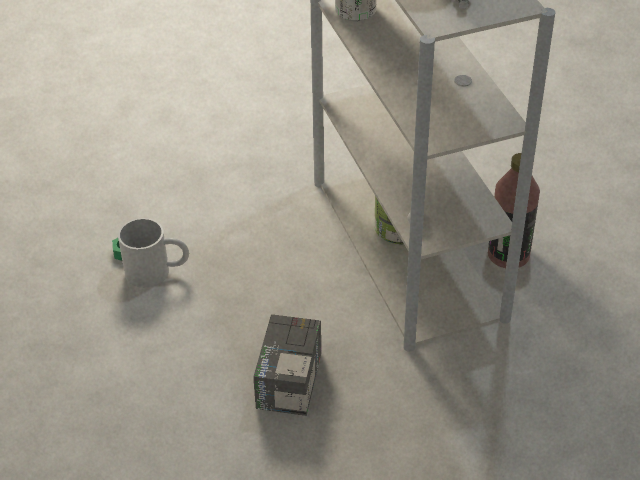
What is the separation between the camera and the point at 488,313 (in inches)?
72.10

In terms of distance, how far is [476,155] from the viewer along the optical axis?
6.913 ft

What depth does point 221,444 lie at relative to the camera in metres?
1.671

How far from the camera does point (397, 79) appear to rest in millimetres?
1655

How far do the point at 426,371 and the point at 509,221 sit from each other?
0.824ft

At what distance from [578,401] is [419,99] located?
53.6 centimetres

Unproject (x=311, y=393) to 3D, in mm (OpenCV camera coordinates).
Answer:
(-12, 220, 1728)

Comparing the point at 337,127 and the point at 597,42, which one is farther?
the point at 597,42

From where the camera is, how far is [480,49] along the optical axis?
2.334 metres

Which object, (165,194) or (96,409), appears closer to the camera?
(96,409)

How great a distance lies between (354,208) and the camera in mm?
2004

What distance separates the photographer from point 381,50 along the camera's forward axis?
1.704m

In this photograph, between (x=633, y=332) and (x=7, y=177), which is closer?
(x=633, y=332)

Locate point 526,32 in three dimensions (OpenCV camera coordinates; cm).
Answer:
(40.7, -40.9, 237.3)

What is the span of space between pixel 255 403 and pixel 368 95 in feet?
1.774

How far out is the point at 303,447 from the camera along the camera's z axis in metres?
1.666

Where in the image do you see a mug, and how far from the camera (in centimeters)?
[147, 252], 183.8 centimeters

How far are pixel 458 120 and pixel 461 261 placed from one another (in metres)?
0.378
